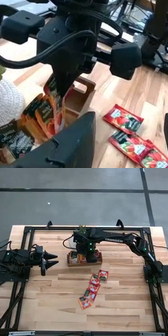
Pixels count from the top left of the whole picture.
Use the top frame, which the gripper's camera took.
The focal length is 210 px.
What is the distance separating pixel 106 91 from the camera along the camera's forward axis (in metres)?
0.535

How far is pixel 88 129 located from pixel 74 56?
182 mm

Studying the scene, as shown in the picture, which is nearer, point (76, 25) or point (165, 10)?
point (76, 25)

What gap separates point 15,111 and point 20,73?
4.78 inches

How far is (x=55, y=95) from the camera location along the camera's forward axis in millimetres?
359

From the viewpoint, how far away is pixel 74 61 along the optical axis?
0.266 meters

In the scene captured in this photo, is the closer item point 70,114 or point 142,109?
point 70,114

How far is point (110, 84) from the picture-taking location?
1.836ft

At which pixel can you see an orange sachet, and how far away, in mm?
(49, 113), 342 mm

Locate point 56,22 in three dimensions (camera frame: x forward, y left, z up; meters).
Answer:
(0.257, 0.031, 0.072)

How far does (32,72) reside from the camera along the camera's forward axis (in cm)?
51.5

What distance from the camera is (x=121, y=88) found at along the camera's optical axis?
22.11 inches

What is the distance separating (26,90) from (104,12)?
0.854 ft

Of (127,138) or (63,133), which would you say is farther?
(127,138)

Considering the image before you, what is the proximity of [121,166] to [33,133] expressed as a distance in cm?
16.9

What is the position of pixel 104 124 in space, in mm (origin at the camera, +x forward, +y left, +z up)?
(443, -44, -85)

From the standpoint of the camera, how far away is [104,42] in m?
0.732

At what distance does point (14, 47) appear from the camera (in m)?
0.574
